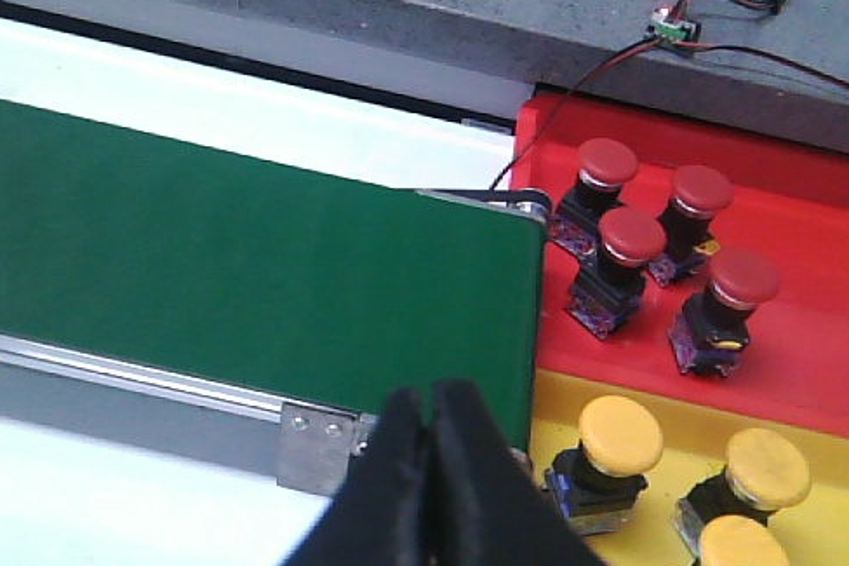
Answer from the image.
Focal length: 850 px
**Question:** Which 3D move takes the red round cap at <634, 237> to the red button at <608, 161>, stated as camera left/right, up/down and forward/back distances? Give it in cm. Count left and up and forward as positive.
**Answer:** (0.6, 4.6, 4.1)

**Question:** Considering only the image's vertical axis, to reach the yellow button at <620, 431>, which way does the red round cap at <634, 237> need to move?
**Answer:** down

**Question:** Is the red button at <608, 161> narrow enough for a 8 centimetres grip? Answer yes or no.
**Answer:** Yes.

**Question:** Is the width of the red round cap at <634, 237> greater than 7 centimetres? Answer yes or no.
**Answer:** No.

**Question:** Would the yellow button at <620, 431> have to shift to the right or to the left to be centred horizontally in the shot?
**Answer:** left

